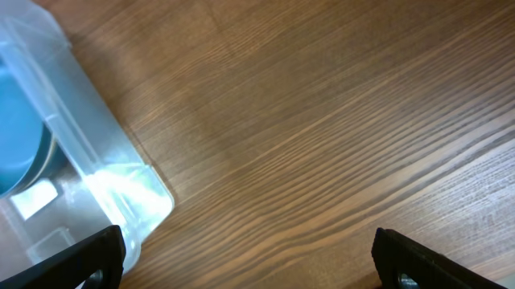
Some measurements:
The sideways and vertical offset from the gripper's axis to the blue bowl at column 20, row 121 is 32 cm to the left and 5 cm down.
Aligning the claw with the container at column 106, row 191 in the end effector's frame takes 14 cm to the left and 7 cm down.
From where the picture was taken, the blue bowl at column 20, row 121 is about 36 cm away.
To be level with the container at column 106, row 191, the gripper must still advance 12 cm.
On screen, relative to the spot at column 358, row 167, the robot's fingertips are lower.
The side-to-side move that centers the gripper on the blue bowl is 32 cm to the left.
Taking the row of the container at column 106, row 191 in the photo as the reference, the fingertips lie below it.
